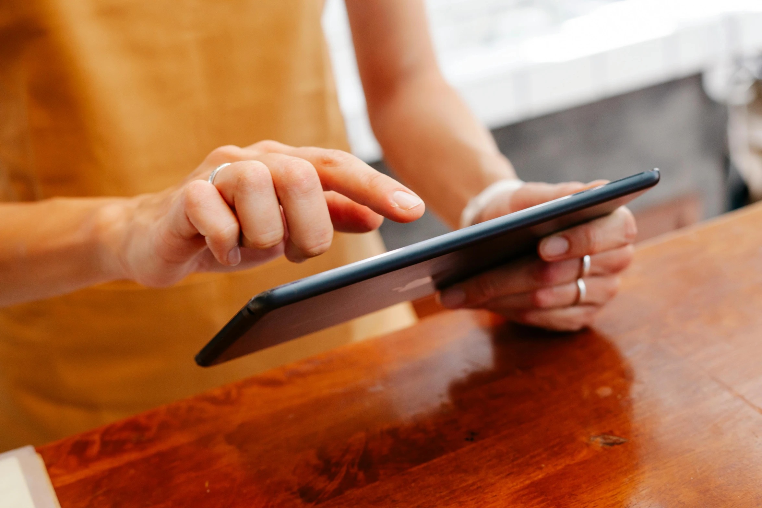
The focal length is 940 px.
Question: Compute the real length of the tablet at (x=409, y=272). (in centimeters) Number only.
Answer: 24.0

